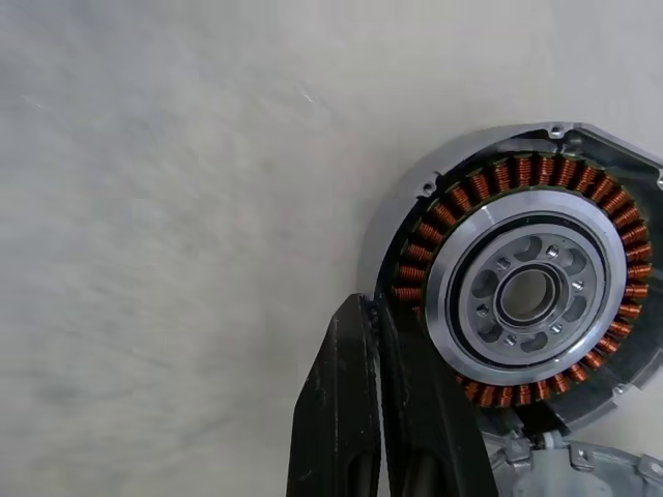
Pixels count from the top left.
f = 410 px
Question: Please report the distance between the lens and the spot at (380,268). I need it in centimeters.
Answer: 9.9 cm.

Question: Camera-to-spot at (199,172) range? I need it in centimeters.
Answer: 11.5 cm.

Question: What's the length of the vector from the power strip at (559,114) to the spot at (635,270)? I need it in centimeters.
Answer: Not found.

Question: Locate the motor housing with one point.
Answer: (523,295)

